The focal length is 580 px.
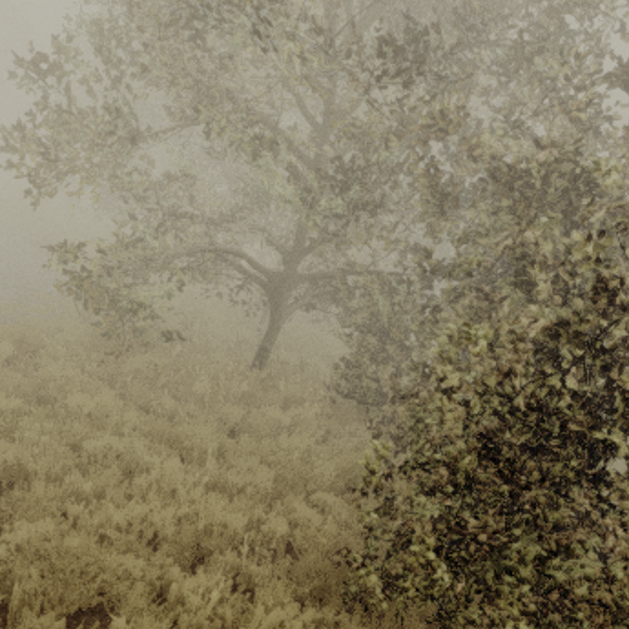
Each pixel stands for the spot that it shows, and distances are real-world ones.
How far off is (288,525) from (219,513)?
1.50 meters

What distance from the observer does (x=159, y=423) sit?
8079 mm

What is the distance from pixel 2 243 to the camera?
2024cm

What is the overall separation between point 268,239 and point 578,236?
914 cm

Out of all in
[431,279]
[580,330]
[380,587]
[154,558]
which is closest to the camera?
[580,330]

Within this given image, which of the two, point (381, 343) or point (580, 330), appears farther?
point (381, 343)

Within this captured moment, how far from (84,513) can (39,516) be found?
45 centimetres

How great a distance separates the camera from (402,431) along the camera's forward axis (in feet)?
25.6

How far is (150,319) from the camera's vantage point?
384 inches

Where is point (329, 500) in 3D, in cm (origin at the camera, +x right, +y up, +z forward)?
(21, -245, 749)

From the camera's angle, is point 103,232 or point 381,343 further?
point 103,232

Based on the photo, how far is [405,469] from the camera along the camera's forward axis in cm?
406

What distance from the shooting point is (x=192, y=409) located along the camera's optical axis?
9482mm

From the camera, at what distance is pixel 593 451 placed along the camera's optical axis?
152 inches

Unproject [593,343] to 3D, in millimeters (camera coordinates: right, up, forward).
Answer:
(1729, -189, 3489)

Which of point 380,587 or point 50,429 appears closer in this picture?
point 380,587

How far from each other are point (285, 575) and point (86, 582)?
77.5 inches

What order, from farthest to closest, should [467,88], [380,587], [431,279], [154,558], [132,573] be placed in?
[431,279]
[467,88]
[154,558]
[132,573]
[380,587]

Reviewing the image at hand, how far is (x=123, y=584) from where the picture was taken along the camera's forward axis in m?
4.83

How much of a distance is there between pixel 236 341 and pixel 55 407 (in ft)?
18.3

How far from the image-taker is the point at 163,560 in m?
5.56

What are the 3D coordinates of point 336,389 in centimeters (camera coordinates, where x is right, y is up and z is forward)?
(47, -152, 1150)

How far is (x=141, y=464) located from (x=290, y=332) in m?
10.5
